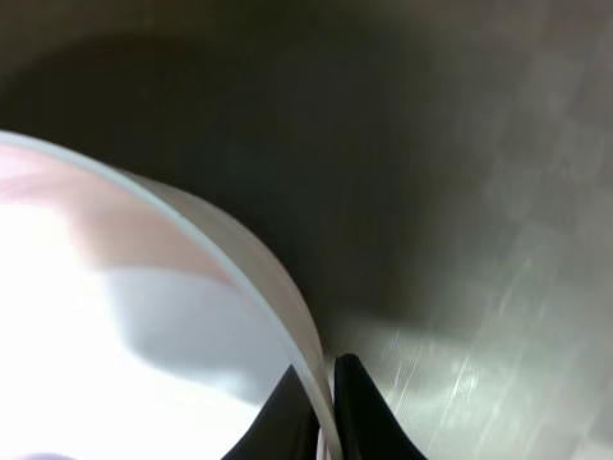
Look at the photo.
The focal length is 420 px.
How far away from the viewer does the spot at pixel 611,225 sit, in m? 0.098 metres.
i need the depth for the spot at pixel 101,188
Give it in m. 0.108 metres.
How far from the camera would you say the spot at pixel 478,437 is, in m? 0.113 metres.
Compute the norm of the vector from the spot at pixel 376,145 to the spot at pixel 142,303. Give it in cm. 7.6 centimetres.
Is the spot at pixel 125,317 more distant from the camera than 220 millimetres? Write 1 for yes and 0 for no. 0
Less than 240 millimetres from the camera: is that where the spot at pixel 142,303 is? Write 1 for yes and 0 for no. 1
